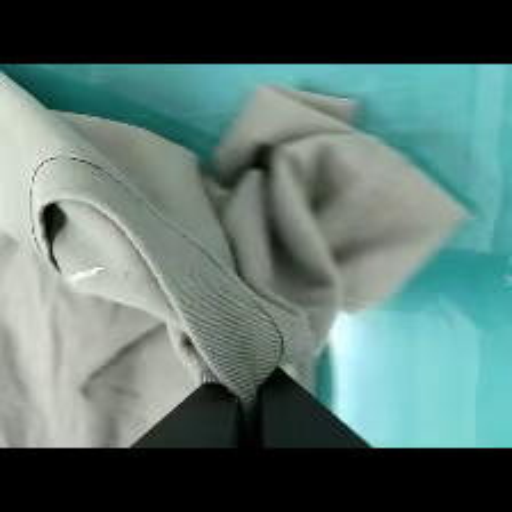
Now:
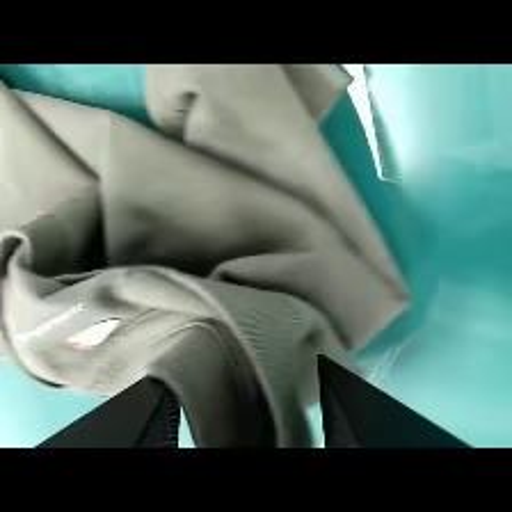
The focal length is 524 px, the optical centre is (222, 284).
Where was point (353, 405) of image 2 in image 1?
on the gripper
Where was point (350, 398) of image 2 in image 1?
on the gripper
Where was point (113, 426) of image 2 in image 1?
on the gripper
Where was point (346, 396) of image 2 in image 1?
on the gripper
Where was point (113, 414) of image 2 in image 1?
on the gripper
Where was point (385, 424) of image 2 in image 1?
on the gripper
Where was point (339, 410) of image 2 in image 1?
on the gripper
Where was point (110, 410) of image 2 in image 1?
on the gripper
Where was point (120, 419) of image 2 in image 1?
on the gripper
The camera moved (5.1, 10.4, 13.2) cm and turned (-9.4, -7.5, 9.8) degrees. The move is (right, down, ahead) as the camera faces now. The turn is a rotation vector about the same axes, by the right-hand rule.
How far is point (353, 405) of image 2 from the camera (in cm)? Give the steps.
Same point in image 1: it moves with the camera, so can't triangulate
Estimated depth ≈ 15.1 cm
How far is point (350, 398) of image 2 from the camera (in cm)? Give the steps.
Same point in image 1: it moves with the camera, so can't triangulate
Estimated depth ≈ 15.5 cm
